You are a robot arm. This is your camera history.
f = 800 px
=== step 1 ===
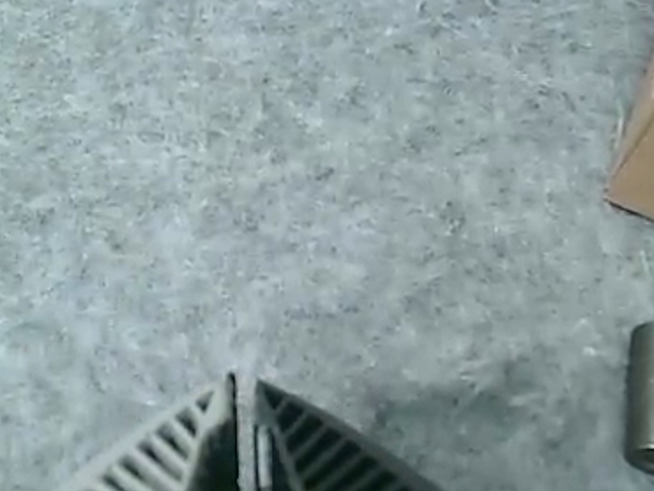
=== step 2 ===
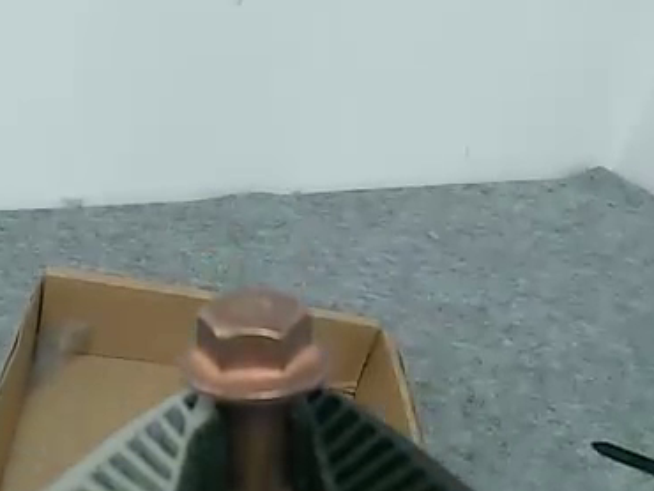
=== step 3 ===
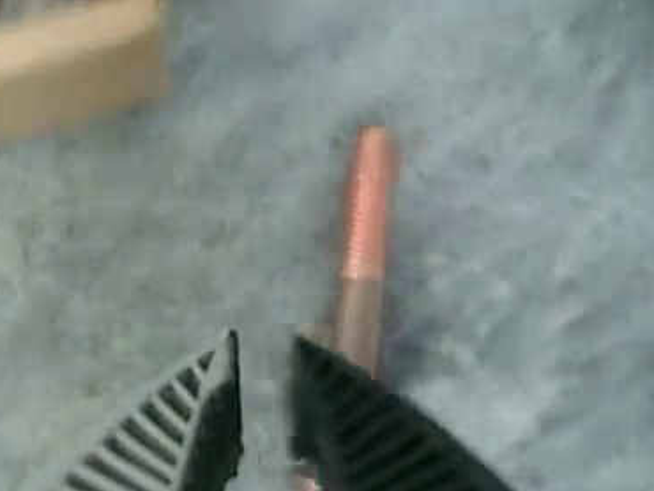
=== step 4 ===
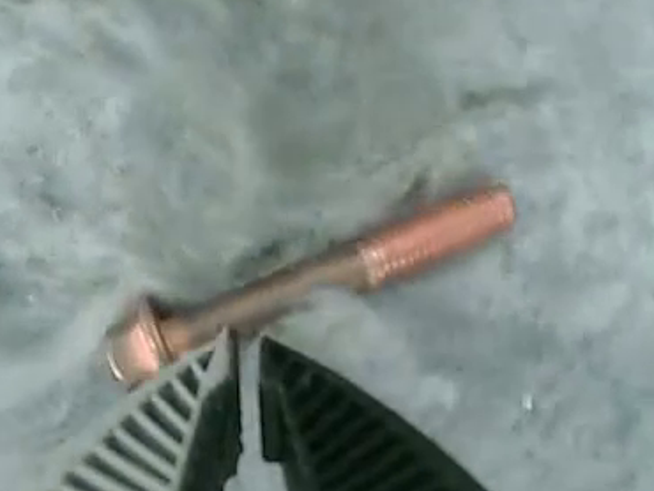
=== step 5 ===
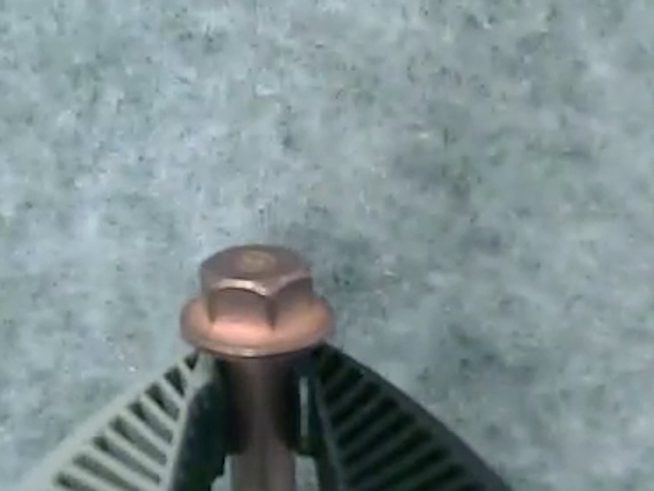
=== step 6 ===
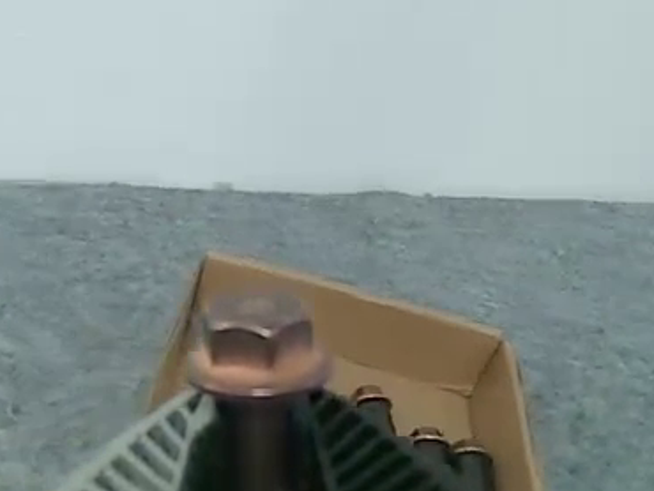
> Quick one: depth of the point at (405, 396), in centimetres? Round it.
41 cm
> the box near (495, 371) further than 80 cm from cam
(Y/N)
N
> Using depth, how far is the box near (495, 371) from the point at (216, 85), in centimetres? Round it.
24 cm
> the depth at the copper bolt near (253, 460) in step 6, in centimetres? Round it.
12 cm
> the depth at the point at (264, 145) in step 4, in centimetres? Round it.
15 cm
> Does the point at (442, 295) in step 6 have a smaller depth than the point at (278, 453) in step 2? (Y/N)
N
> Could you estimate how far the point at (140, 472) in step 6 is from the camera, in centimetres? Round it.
10 cm
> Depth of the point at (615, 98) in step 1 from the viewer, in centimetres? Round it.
25 cm
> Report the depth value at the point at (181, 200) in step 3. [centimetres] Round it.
16 cm
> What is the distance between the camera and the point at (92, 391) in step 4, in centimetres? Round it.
14 cm
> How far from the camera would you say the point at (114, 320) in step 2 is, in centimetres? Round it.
38 cm
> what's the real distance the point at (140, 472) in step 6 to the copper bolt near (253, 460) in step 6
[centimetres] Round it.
2 cm
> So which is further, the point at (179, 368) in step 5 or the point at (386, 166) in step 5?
the point at (386, 166) in step 5
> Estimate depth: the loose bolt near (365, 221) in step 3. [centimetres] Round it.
16 cm
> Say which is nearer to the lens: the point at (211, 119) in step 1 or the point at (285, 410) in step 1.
the point at (285, 410) in step 1
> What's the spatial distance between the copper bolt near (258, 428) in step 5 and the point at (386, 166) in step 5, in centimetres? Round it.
7 cm
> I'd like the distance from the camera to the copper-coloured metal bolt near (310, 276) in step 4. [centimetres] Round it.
14 cm
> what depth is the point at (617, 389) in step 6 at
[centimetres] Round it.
45 cm
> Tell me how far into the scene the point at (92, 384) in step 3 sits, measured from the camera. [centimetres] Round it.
15 cm
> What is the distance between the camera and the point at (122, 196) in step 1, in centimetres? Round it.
23 cm
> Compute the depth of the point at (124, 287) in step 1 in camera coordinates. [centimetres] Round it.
21 cm
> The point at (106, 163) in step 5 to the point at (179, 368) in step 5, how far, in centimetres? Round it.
5 cm
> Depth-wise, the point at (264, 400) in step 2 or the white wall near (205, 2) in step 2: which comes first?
the point at (264, 400) in step 2
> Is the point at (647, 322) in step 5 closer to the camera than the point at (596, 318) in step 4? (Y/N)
N
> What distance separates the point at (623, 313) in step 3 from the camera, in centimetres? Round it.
17 cm
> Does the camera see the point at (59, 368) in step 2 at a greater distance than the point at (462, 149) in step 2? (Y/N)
N
